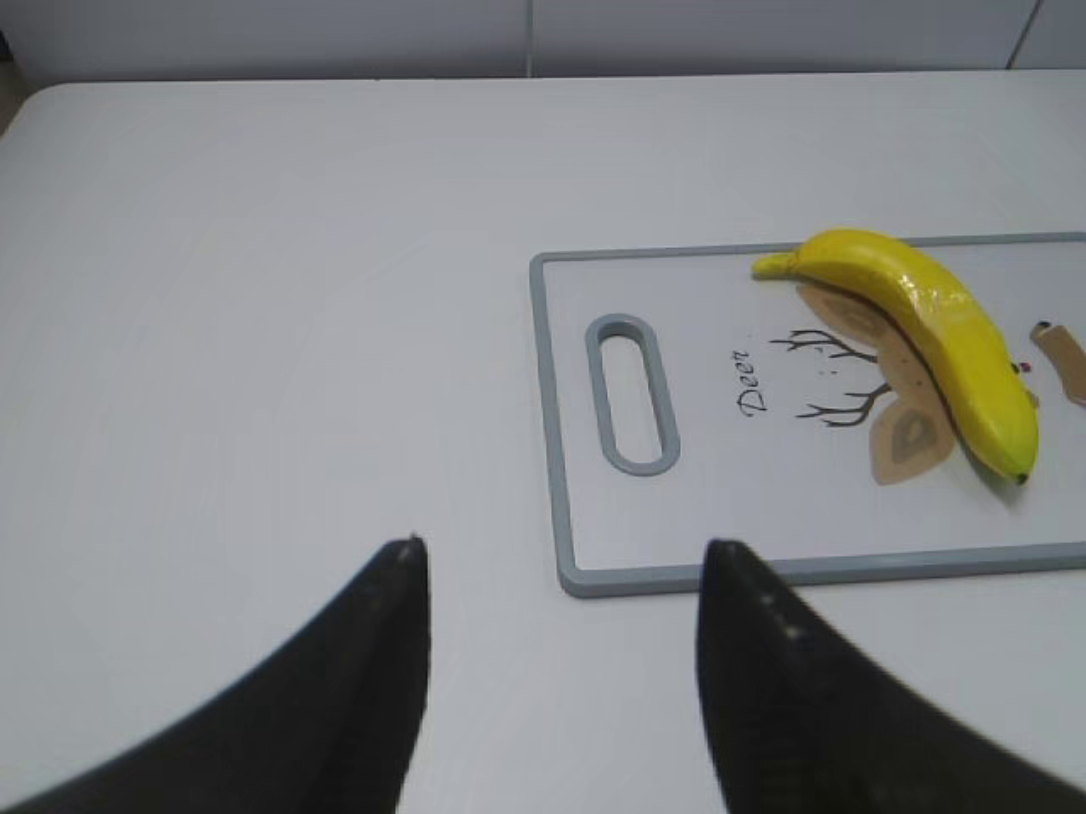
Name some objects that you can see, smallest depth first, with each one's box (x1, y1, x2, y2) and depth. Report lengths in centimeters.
1. white cutting board: [533, 234, 1086, 597]; 41.0 cm
2. yellow banana: [753, 229, 1038, 483]; 43.0 cm

